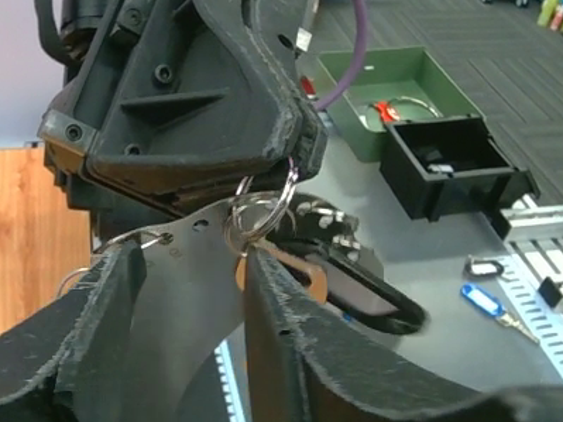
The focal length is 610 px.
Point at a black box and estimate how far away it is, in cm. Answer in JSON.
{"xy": [452, 139], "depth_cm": 84.4}
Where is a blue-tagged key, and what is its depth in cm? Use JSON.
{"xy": [481, 299], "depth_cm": 68.3}
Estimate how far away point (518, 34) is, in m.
3.139
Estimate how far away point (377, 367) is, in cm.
8.0
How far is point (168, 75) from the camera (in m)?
0.204
